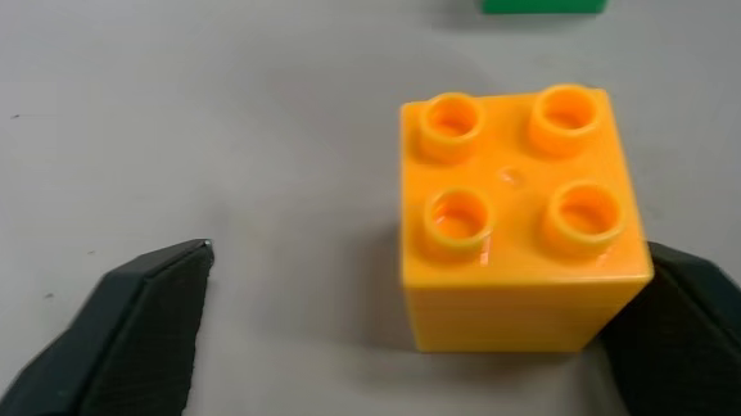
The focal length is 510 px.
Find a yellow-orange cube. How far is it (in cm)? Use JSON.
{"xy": [524, 252], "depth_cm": 7.1}
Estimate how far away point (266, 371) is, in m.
0.099
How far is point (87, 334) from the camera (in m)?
0.063
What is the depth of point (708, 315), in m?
0.067
